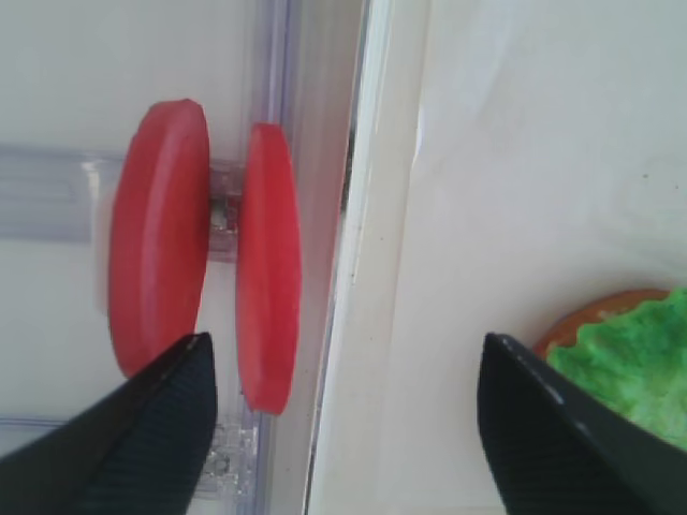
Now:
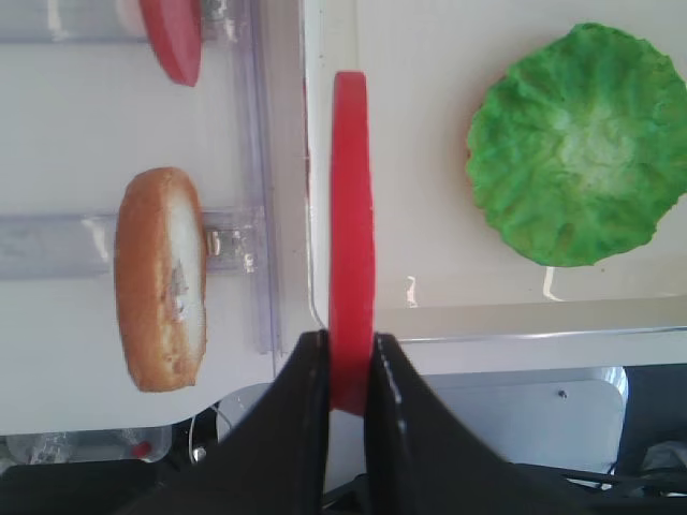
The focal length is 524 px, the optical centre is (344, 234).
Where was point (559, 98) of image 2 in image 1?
[634, 365]
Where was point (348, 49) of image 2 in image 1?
[382, 270]
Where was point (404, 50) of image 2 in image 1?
[450, 276]
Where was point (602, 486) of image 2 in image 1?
out of view
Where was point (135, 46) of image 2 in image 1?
hidden
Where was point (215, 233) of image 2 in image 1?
hidden
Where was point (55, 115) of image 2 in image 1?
[13, 316]
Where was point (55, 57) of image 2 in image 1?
[17, 254]
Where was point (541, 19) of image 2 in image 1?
[623, 259]
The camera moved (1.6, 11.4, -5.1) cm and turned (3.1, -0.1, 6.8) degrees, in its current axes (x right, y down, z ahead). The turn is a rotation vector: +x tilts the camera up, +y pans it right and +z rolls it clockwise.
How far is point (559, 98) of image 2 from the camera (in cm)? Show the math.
Match in image 1: (634, 365)
Lens distortion: small
With the camera's turn undone = (634, 365) rotated by (-3.1, 0.1, -6.8) degrees = (654, 360)
Disparity in y = 360 - 98 = 262 px
Pixels from centre = 360 - 234 = 126 px
Depth = (focal length × move down - pixels from centre × move ahead) / disparity = (524 × 11.4 - 126 × (-5.1)) / 262 = (5973.6 - (-642.6)) / 262 = 6616.2 / 262 = 25.3 cm
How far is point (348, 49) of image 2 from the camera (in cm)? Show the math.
Match in image 1: (382, 270)
Lens distortion: small
With the camera's turn undone = (382, 270) rotated by (-3.1, 0.1, -6.8) degrees = (389, 294)
Disparity in y = 294 - 49 = 245 px
Pixels from centre = 294 - 234 = 60 px
Depth = (focal length × move down - pixels from centre × move ahead) / disparity = (524 × 11.4 - 60 × (-5.1)) / 245 = (5973.6 - (-306)) / 245 = 6279.6 / 245 = 25.6 cm
